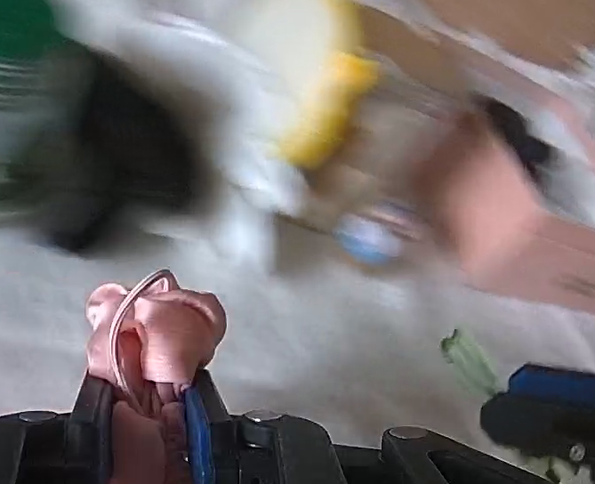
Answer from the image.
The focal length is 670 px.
(1) Let me know the depth of point <469, 322>. Use a full sentence.
Solution: From the viewpoint of this photo, point <469, 322> is 382 millimetres away.
(2) distance from camera to point <381, 166>? Use a full sentence.
Solution: The distance from the camera to point <381, 166> is 334 millimetres.
(3) Give me the depth of point <413, 136>. Use a full sentence.
Solution: The range from the camera to point <413, 136> is 327 millimetres.
